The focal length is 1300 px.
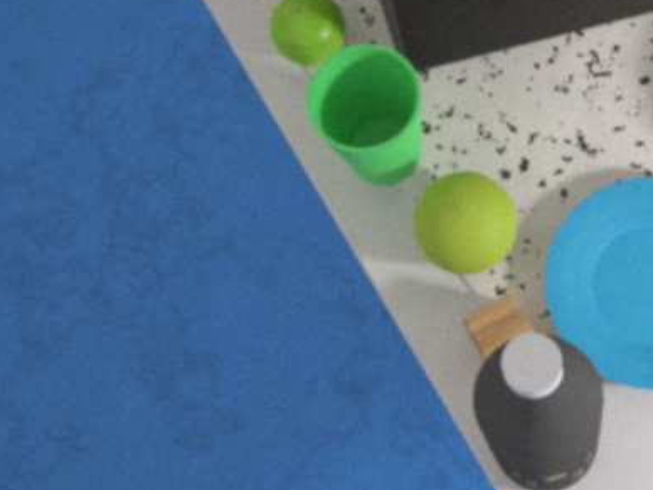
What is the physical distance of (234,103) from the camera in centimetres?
186.8

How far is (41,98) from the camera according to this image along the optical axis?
192.5 cm

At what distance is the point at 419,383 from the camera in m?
1.712

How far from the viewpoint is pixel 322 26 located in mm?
989

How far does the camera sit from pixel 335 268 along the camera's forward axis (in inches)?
69.87

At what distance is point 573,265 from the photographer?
94.4 centimetres

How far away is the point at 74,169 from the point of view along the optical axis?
74.18 inches

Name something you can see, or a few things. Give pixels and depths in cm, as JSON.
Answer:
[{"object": "cup", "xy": [369, 111], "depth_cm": 99.5}, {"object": "cube", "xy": [495, 324], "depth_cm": 91.4}, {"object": "bottle", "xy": [539, 411], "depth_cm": 69.2}]

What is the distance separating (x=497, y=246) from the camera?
916 millimetres

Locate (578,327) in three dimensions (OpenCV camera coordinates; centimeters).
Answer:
(18.1, 6.0, 93.0)
